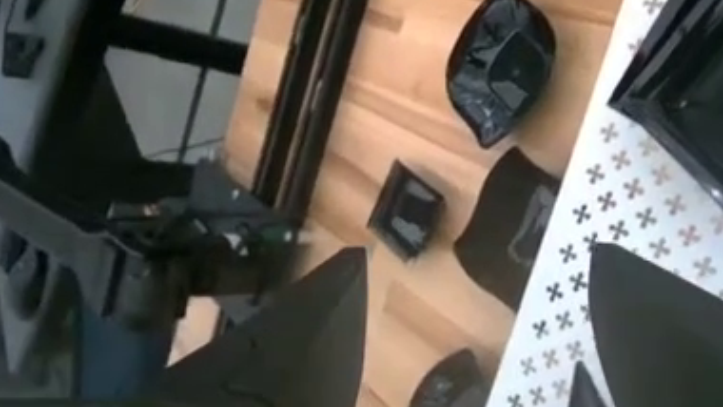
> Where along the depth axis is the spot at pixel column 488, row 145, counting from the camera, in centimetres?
~40.3 cm
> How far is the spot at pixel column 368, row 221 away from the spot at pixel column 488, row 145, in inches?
~6.0 in
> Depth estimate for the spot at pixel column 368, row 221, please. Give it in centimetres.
~52.4 cm
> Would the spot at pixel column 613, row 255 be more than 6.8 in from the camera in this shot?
No
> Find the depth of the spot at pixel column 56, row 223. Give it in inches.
~22.1 in
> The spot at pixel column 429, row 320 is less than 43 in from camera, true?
Yes
